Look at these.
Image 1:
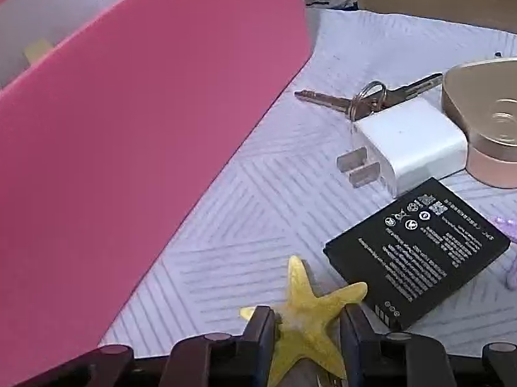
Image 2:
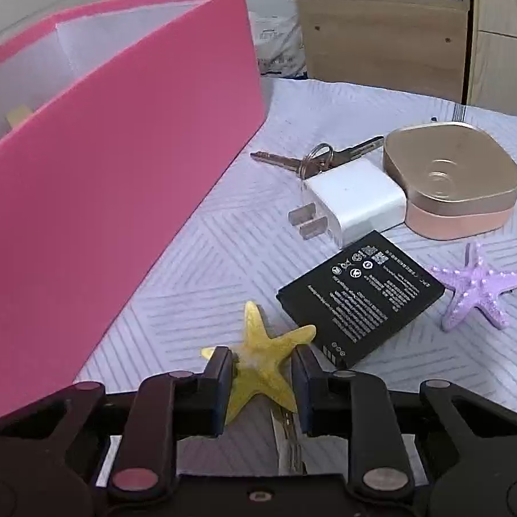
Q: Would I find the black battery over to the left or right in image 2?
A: Right
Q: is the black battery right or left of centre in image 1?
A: Right
